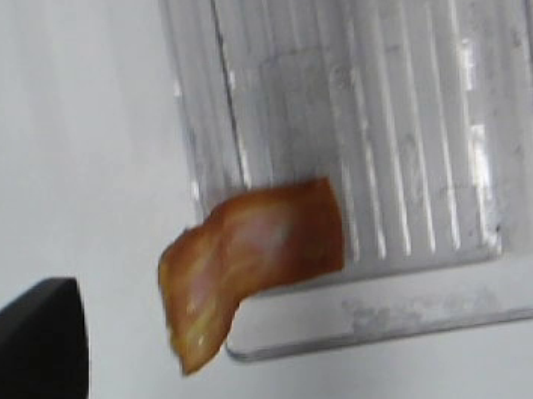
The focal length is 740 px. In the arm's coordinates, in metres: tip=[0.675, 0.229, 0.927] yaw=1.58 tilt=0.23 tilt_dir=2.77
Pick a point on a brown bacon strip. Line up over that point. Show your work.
Brown bacon strip: pixel (268, 238)
Going straight down, the gripper lands at: (265, 135)
Gap right in the picture ≈ 0.002 m
Gap up in the picture ≈ -0.043 m
Picture right, in the arm's axes = (cos(yaw), sin(yaw)) = (cos(1.58), sin(1.58)) = (-0.009, 1.000)
Picture up, in the arm's axes = (-sin(yaw), cos(yaw)) = (-1.000, -0.009)
Move = gap right × picture right + gap up × picture up = 0.002 × (-0.009, 1.000) + (-0.043) × (-1.000, -0.009) = (0.043, 0.002) m
Goal = tip + move = (0.675, 0.229) + (0.043, 0.002) = (0.718, 0.231) m
Length of the move = √(0.043² + 0.002²) = 0.043 m
Lined up before the move (within 0.02 m)? 0.043 ≥ 0.02, so no
